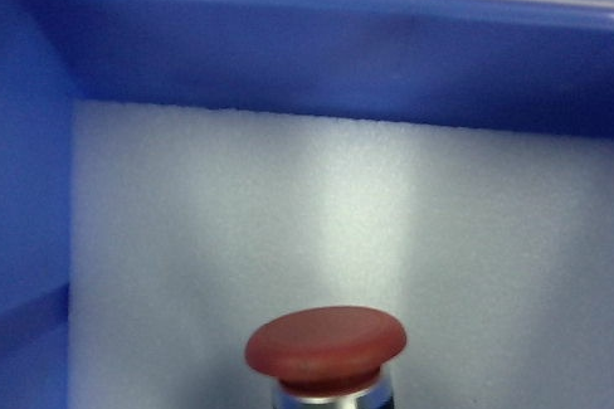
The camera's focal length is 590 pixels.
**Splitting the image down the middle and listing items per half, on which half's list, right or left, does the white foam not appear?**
left

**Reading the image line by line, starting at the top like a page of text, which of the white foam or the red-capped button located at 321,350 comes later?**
the red-capped button

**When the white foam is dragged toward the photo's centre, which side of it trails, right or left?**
right

